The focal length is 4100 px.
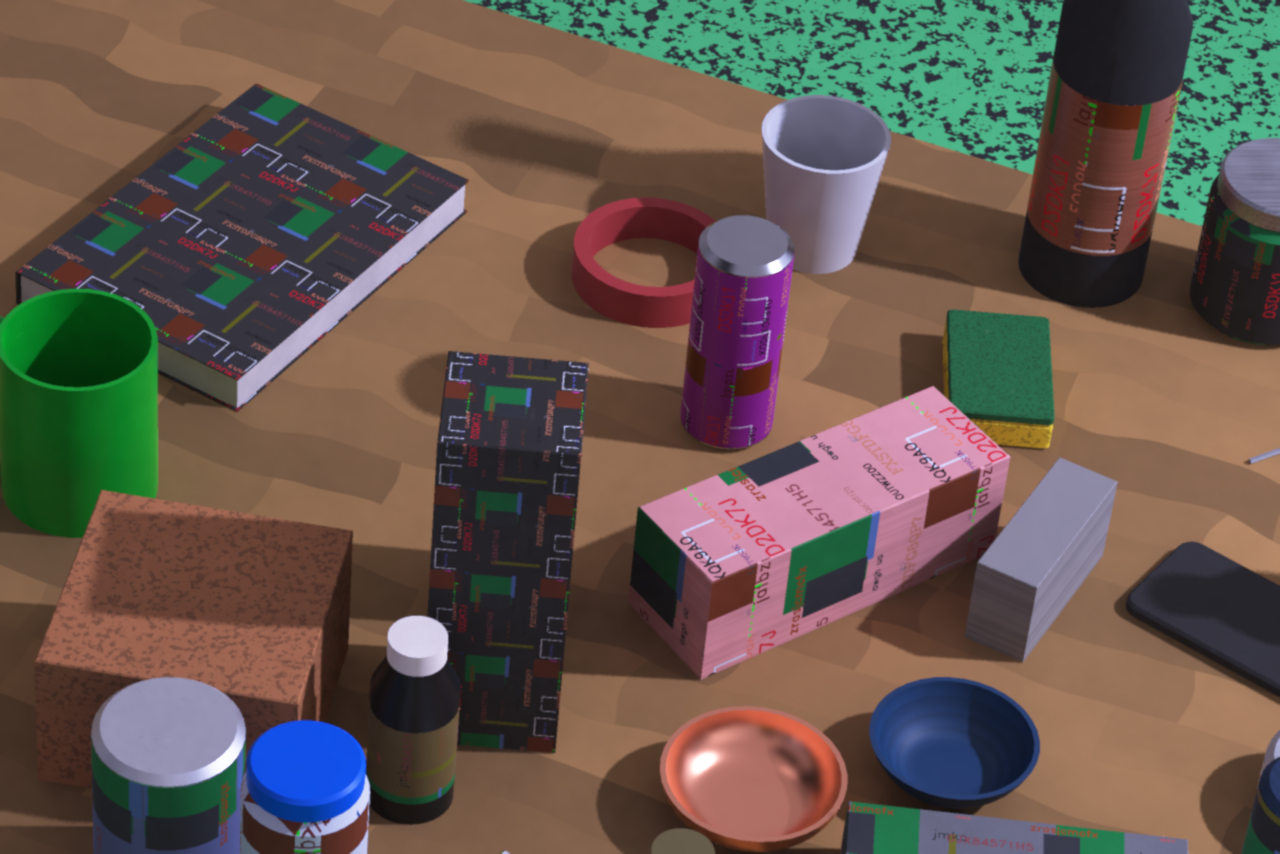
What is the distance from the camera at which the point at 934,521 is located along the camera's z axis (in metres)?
2.226

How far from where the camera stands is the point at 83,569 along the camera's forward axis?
6.856ft

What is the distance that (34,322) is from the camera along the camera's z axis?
2.226m

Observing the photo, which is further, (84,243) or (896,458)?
(84,243)

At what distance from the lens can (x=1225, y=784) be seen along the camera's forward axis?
2156mm

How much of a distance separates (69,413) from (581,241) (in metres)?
0.380

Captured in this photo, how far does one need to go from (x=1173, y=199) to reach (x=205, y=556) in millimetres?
1754

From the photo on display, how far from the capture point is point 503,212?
8.127ft

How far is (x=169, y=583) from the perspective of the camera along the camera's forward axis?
2087mm

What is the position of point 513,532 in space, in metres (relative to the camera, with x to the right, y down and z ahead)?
(-0.063, 0.052, 2.035)

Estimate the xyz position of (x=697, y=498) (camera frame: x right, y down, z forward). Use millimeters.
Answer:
(31, 38, 2187)

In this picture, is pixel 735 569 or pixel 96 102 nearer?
pixel 735 569

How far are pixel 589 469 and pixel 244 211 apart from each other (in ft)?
0.914

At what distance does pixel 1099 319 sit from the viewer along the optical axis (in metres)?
2.442

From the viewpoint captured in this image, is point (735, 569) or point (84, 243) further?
point (84, 243)

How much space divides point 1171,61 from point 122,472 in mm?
641

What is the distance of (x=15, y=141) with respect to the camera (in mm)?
2494
